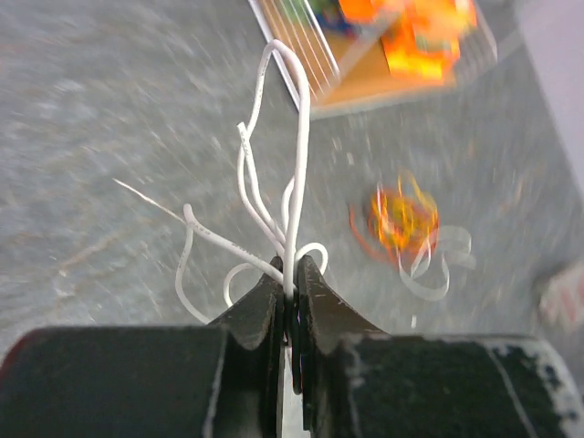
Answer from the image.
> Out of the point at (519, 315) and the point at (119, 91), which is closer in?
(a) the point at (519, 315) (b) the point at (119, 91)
b
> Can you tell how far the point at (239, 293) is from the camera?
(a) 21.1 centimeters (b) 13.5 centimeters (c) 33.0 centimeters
c
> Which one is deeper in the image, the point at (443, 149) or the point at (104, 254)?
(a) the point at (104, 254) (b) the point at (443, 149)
b
